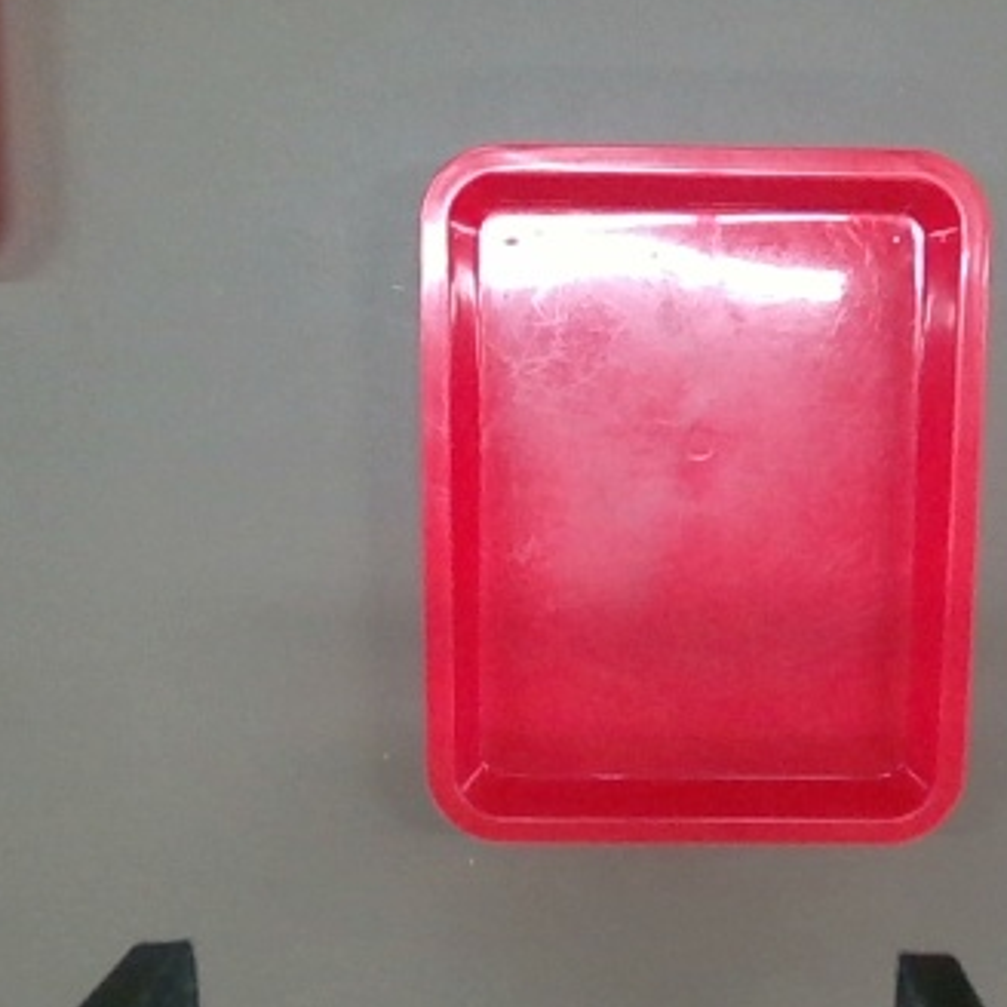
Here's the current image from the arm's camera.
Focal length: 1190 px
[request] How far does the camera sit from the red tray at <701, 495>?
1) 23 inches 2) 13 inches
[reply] 1)
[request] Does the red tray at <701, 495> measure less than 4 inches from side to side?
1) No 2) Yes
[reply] 1)
